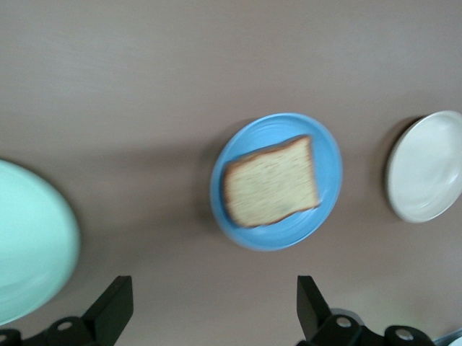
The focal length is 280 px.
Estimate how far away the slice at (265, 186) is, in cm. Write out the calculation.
Actual size ≈ 13.6 cm
Edges: (225, 201), (313, 170)
Size in the image = √((313 − 225)² + (201 − 170)²) = 93 px
Depth = focal length × actual size ÷ size in the image = 280 × 13.6 ÷ 93 = 40.9 cm
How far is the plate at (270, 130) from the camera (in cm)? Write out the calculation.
Actual size ≈ 19.9 cm
Edges: (276, 114), (276, 249)
Size in the image = 249 − 114 = 135 px
Depth = focal length × actual size ÷ size in the image = 280 × 19.9 ÷ 135 = 41.3 cm
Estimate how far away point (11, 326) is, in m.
0.346
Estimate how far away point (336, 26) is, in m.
0.388
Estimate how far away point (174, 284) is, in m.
0.405
